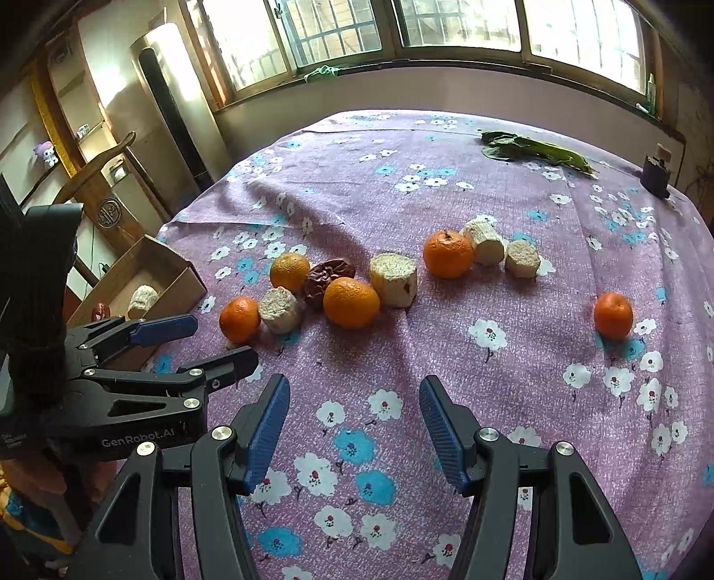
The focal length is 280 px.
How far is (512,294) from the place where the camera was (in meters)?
0.174

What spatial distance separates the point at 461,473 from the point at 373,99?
4.654ft

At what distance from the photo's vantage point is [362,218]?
0.268 m

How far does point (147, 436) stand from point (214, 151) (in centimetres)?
202.9

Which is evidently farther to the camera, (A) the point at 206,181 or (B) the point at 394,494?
(A) the point at 206,181

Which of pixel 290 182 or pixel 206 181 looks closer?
pixel 290 182

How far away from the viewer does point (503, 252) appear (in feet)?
0.600

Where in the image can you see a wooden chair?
(99, 181)

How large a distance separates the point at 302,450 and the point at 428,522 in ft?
0.265

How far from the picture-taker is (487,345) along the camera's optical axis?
153mm

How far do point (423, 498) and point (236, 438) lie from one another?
98 mm

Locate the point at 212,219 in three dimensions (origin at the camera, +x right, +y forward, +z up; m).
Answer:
(-0.210, 0.354, 0.107)

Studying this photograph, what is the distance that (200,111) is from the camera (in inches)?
52.68

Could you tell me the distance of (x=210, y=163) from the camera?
1.563 meters

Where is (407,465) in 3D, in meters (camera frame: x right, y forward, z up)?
(0.027, 0.119, -0.090)

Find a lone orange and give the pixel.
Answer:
(613,315)

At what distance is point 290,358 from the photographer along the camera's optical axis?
176mm

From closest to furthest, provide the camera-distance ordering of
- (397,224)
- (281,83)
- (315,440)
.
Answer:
(315,440) → (397,224) → (281,83)

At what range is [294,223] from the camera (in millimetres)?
285
